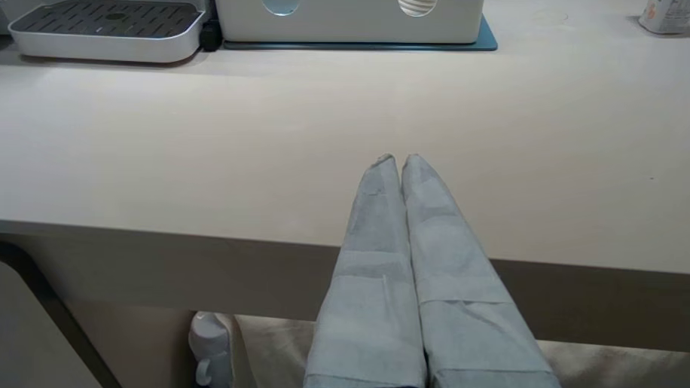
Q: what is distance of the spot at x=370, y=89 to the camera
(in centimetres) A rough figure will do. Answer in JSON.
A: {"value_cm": 47}
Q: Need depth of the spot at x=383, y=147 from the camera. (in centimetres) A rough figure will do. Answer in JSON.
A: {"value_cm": 40}
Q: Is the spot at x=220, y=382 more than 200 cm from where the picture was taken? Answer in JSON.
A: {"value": false}
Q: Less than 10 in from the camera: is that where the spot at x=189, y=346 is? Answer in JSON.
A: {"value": false}
